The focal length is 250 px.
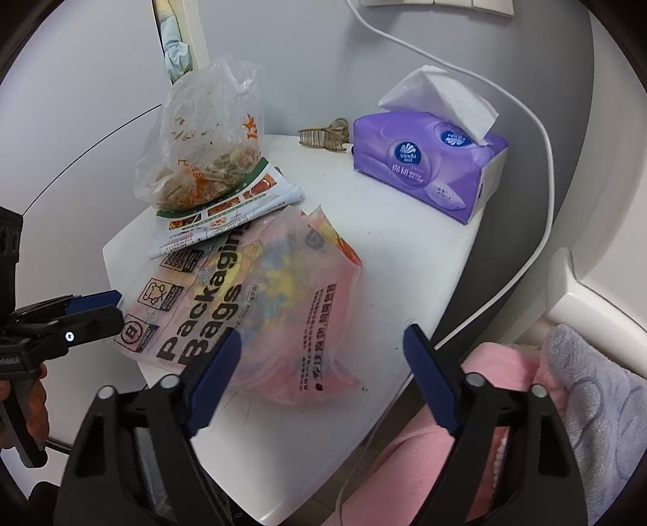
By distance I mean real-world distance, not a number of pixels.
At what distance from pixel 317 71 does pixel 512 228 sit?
1.110 ft

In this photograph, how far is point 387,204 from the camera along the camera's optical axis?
214 mm

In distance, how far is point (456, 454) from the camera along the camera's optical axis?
1.56 inches

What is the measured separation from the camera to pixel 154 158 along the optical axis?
222mm

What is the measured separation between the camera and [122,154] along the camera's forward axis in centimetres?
32.2

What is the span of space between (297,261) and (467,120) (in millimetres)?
174

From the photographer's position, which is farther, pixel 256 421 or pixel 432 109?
pixel 432 109

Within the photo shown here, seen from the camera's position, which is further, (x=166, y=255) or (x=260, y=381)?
(x=166, y=255)

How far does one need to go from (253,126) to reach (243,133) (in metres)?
0.016

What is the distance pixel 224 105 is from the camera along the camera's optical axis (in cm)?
22.7

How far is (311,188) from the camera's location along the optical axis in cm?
24.7

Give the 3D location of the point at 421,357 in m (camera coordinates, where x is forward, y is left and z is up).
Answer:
(0.090, -0.041, -0.036)

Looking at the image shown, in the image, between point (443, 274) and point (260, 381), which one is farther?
point (443, 274)

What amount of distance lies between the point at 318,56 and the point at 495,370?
1.311 ft

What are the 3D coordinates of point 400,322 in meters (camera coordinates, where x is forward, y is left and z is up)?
(0.140, -0.048, -0.032)

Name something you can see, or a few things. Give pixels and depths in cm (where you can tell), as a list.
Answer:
- printed leaflet [227,218]: 21.8 cm
- purple tissue pack [428,161]: 17.6 cm
- white nightstand [409,259]: 17.0 cm
- white charger cable [550,196]

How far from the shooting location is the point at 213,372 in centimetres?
8.1

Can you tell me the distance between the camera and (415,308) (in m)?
0.144
